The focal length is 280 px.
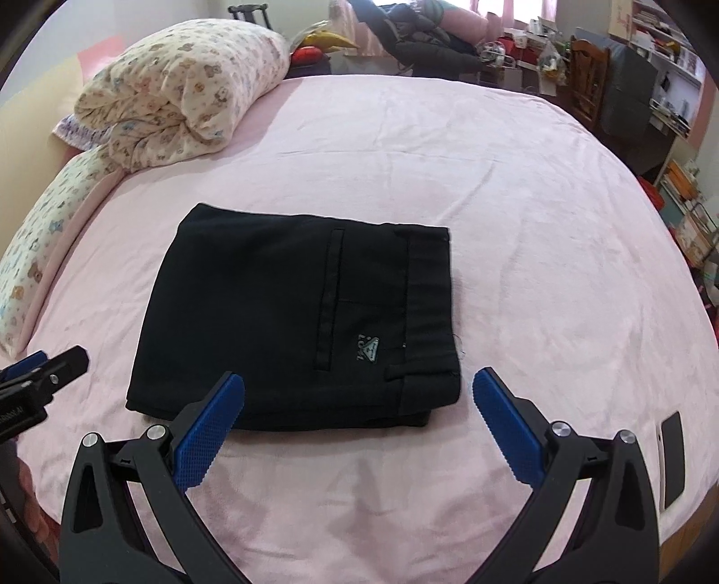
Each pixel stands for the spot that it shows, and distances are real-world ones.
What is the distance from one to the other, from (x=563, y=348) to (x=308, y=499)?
0.984 ft

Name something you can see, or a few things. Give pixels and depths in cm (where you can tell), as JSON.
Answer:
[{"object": "rolled floral quilt", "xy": [179, 103], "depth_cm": 40.0}, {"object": "pink bed", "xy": [516, 202], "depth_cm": 38.6}, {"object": "floral pillow", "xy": [40, 251]}, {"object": "dark phone", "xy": [672, 457]}]

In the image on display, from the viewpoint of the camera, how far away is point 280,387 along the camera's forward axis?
0.205 metres

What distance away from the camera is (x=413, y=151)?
471 millimetres

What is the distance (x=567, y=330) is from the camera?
10.19 inches

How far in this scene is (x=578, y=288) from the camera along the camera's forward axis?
0.951ft

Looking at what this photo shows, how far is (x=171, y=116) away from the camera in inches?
18.46

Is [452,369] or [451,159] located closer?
[452,369]

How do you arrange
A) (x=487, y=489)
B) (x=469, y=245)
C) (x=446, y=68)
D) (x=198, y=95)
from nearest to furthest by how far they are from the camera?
1. (x=487, y=489)
2. (x=469, y=245)
3. (x=198, y=95)
4. (x=446, y=68)

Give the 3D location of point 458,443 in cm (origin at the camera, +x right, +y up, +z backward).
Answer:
(8.6, -13.1, -20.8)

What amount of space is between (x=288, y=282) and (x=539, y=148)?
2.162 ft

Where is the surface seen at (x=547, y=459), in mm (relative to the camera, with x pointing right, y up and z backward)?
(55, -48, -57)

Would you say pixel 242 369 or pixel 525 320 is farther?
pixel 525 320

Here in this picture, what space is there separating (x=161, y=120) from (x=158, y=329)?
61.1cm

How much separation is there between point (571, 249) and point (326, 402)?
1.309 feet

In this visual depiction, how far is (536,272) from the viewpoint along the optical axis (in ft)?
1.006

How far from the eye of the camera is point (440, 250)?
25.9cm

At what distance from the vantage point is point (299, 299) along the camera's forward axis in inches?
9.57
